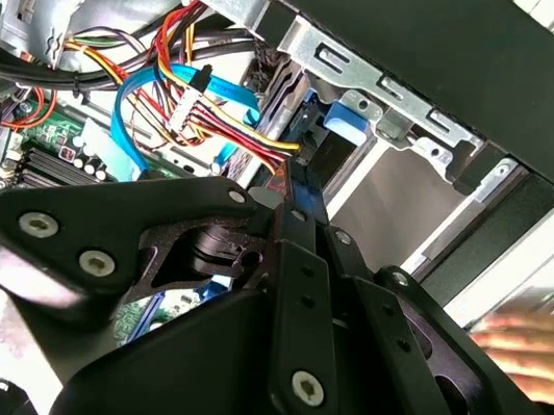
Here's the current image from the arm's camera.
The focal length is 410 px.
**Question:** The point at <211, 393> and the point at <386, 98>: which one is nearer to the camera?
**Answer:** point at <211, 393>

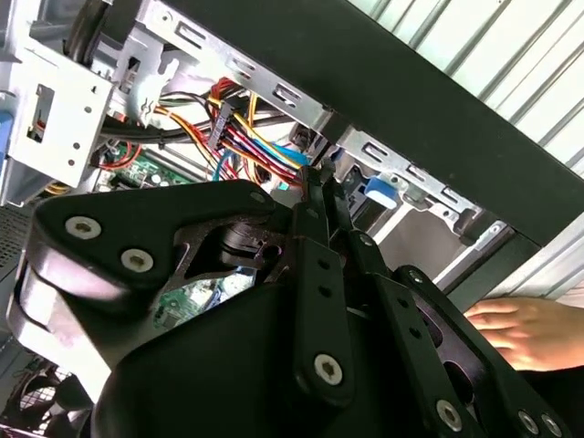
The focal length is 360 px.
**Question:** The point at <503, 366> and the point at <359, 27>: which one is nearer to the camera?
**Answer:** point at <503, 366>

